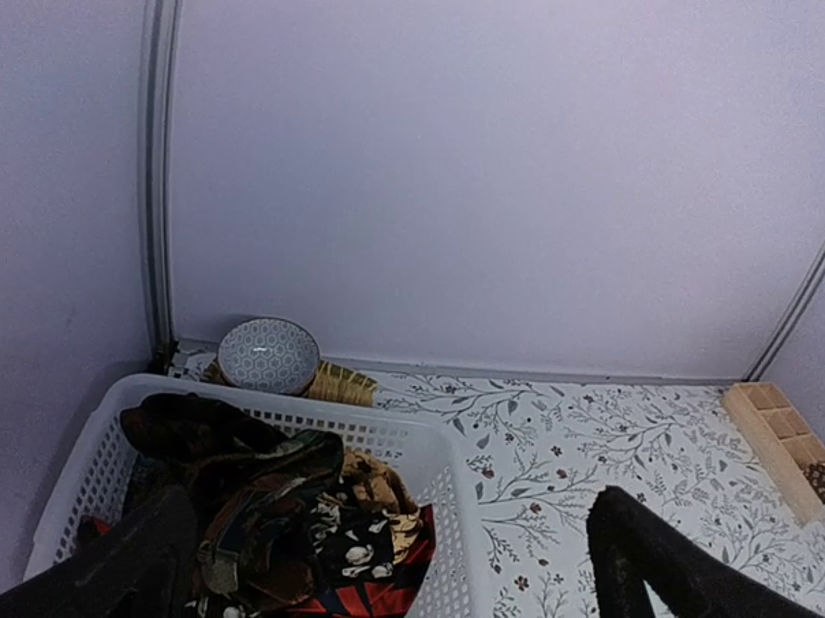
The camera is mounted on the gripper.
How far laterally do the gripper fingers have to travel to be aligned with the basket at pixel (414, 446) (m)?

0.023m to the right.

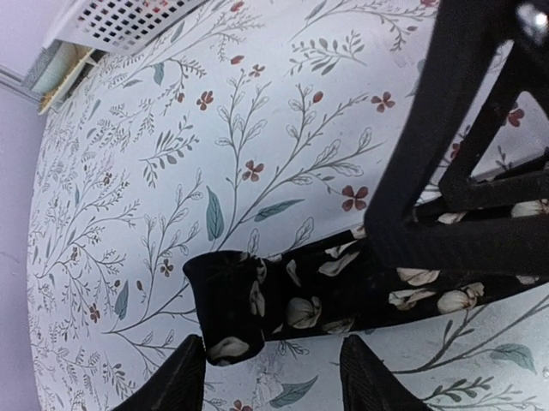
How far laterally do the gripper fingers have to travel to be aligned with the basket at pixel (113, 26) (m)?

0.161m to the left.

